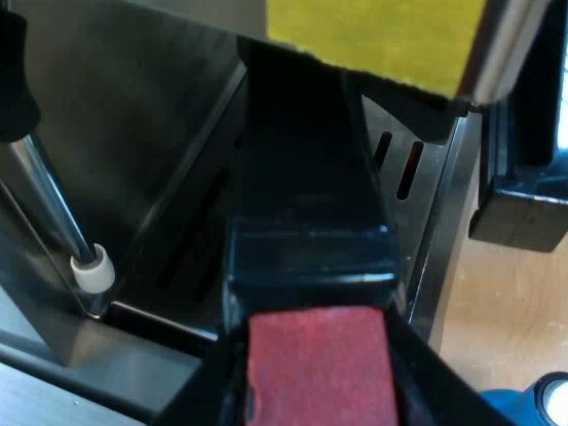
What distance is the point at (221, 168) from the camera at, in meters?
0.283
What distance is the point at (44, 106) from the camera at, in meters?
0.179
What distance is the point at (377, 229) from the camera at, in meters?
0.090
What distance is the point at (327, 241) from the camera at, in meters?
0.089
